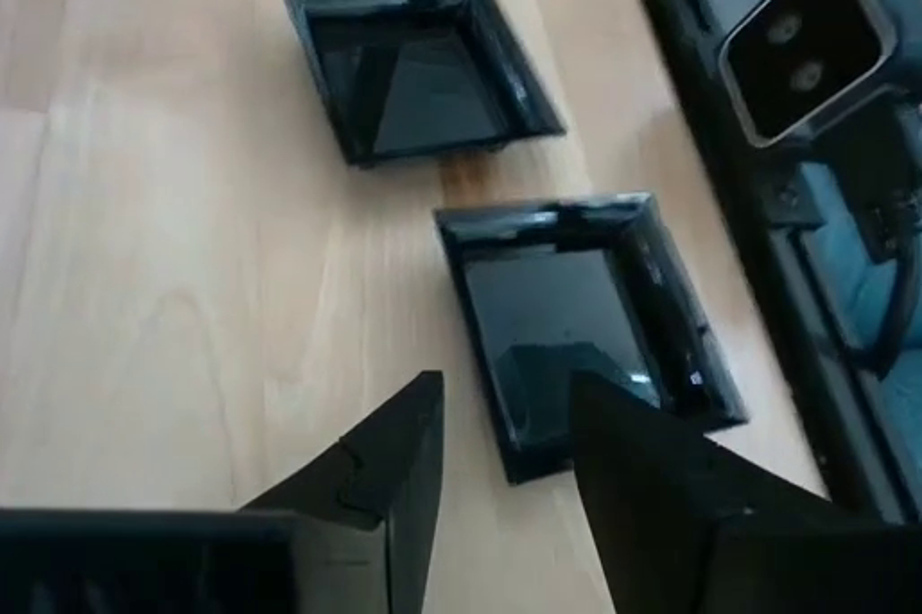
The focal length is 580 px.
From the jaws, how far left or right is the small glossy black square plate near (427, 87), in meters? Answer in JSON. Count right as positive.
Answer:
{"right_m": -0.013}
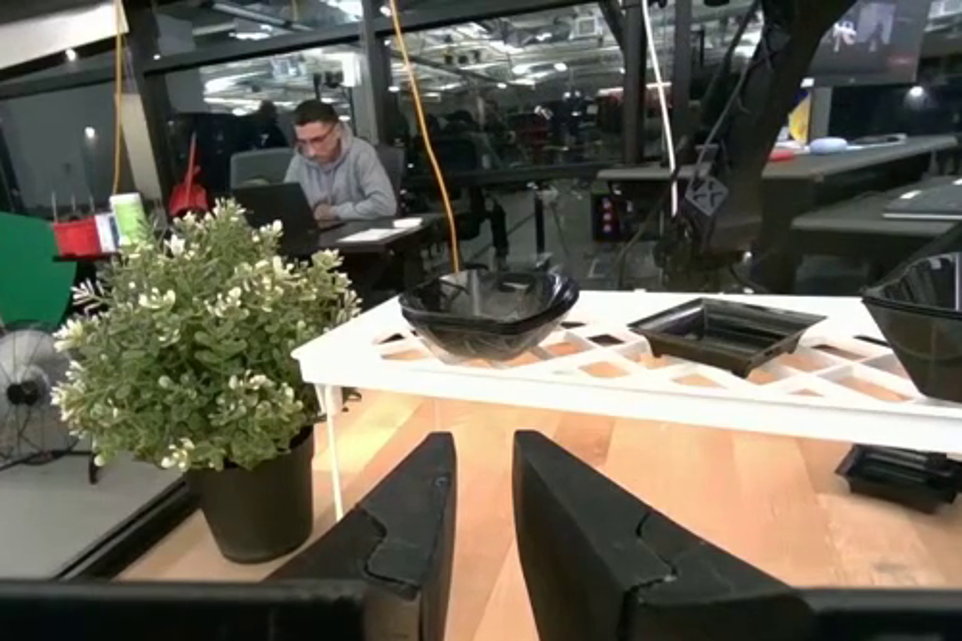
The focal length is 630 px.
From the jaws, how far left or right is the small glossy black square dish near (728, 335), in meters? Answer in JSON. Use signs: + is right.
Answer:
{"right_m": 0.119}
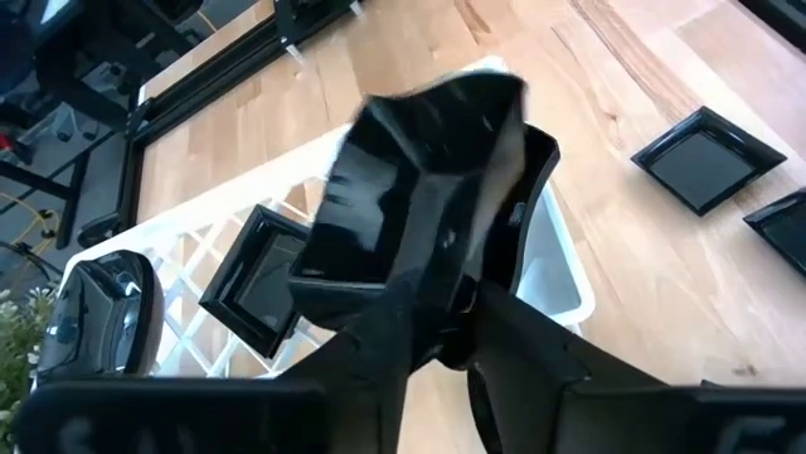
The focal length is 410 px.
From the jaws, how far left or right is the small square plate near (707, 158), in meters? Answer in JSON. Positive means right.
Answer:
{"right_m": 0.199}
